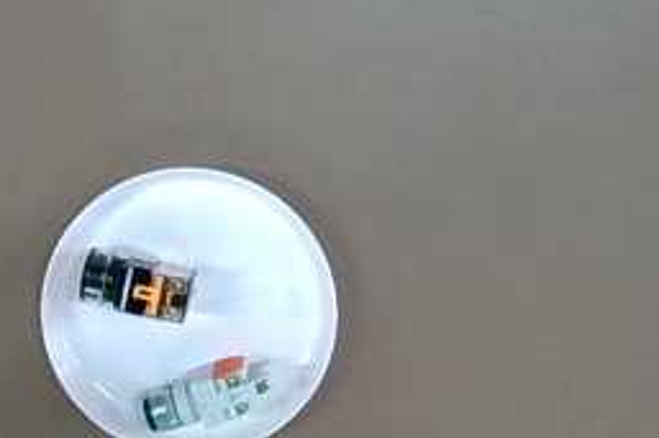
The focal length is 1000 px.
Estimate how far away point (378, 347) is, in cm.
63.9
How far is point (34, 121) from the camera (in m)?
0.628
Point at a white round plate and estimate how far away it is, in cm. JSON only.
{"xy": [265, 295], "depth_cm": 63.3}
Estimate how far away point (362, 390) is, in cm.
64.3
